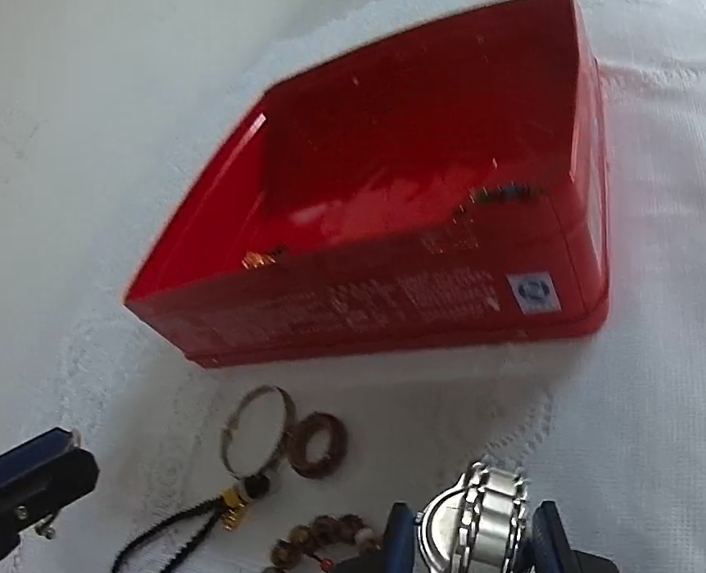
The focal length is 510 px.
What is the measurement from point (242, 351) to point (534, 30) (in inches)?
10.75

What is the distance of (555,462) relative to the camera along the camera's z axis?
15.3 cm

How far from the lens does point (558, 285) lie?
0.162 m

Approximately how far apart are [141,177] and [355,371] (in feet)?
2.092

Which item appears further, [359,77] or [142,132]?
[142,132]

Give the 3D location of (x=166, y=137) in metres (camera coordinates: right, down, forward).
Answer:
(-0.316, -0.253, 0.774)

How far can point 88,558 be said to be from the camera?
0.889 ft

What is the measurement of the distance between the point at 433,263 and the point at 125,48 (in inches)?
30.86

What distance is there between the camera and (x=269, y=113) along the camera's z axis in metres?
0.398

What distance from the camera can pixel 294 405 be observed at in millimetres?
242

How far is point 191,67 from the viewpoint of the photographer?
82.1 cm

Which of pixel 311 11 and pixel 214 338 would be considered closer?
pixel 214 338

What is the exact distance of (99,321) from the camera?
492 mm

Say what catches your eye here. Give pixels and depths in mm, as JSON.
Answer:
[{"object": "silver metal watch", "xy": [477, 554], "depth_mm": 97}]

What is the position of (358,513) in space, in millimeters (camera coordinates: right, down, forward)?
(0, 88, 184)

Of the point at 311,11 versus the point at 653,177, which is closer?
the point at 653,177

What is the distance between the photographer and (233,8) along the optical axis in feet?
2.976

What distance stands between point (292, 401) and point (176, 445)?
0.092m
